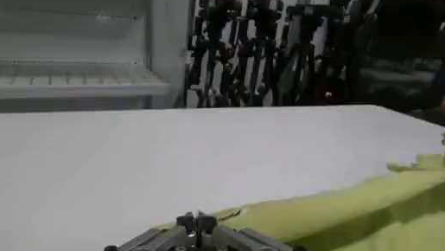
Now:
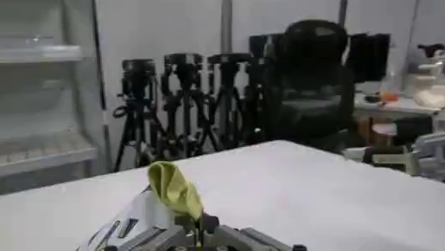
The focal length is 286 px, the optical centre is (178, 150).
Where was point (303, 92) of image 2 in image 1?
[394, 59]
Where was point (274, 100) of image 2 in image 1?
[360, 64]
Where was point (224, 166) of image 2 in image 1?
[322, 121]
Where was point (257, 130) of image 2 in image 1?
[327, 94]
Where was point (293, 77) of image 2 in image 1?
[387, 41]
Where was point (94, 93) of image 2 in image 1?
[178, 26]
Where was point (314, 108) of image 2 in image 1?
[403, 79]
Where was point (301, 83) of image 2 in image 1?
[395, 49]
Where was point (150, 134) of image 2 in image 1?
[221, 80]
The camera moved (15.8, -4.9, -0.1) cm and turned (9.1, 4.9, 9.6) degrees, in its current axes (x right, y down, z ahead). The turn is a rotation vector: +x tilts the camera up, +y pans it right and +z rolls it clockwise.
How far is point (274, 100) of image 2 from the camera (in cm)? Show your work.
Same point in image 1: (360, 64)
Lens distortion: small
Corrected for the turn = (360, 64) rotated by (-9.1, -4.9, -9.6) degrees = (310, 90)
Parallax in x = 310 − 274 = 36 px
Pixels from centre = 310 − 178 = 132 px
Depth = (focal length × move right − pixels from centre × move ahead) ÷ parallax = (286 × 15.8 − 132 × (-0.1)) ÷ 36 = (4518.8 − (-13.2)) ÷ 36 = 4532 ÷ 36 = 125.9 cm
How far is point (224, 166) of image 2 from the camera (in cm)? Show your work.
Same point in image 1: (322, 121)
Lens distortion: small
Corrected for the turn = (322, 121) rotated by (-9.1, -4.9, -9.6) degrees = (289, 146)
Parallax in x = 289 − 224 = 65 px
Pixels from centre = 289 − 178 = 111 px
Depth = (focal length × move right − pixels from centre × move ahead) ÷ parallax = (286 × 15.8 − 111 × (-0.1)) ÷ 65 = (4518.8 − (-11.1)) ÷ 65 = 4529.9 ÷ 65 = 69.7 cm
